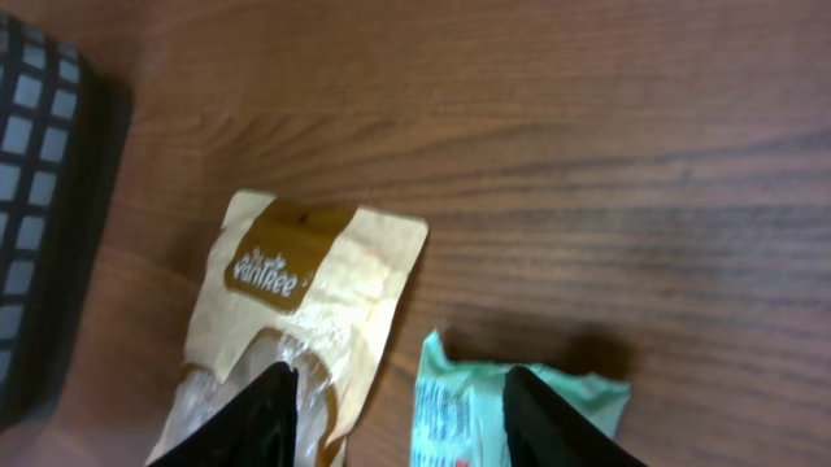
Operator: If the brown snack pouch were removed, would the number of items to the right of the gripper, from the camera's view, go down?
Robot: no
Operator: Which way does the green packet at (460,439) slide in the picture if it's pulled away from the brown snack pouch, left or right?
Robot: right
